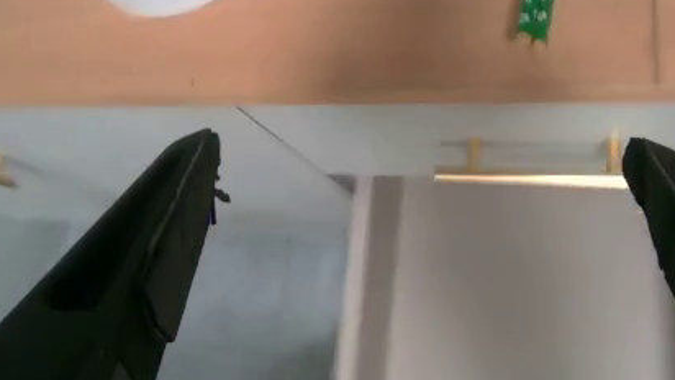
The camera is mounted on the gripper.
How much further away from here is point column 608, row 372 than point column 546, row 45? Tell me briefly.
31.1 cm.
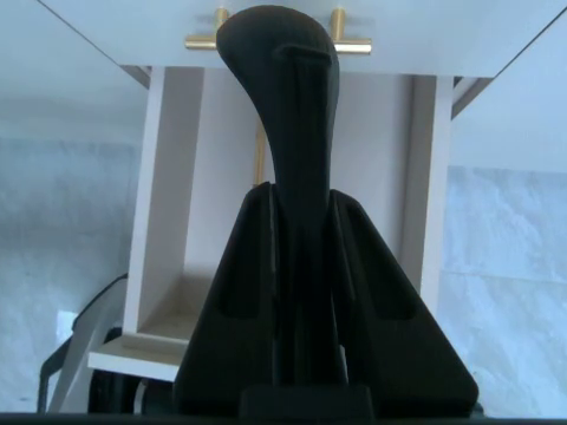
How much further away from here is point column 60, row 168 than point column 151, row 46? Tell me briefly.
67.1 cm.
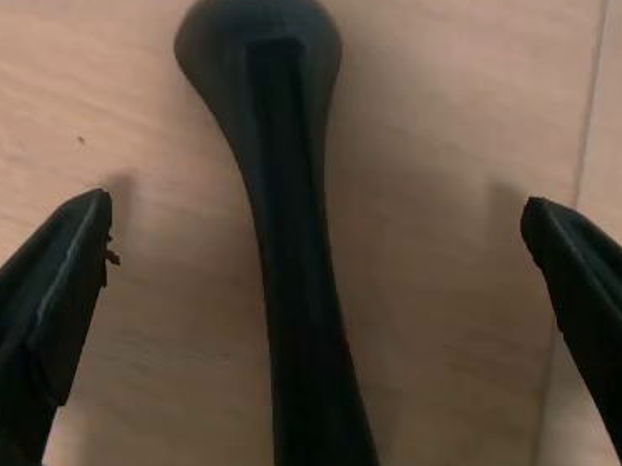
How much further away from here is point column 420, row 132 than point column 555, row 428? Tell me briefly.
2.1 cm.
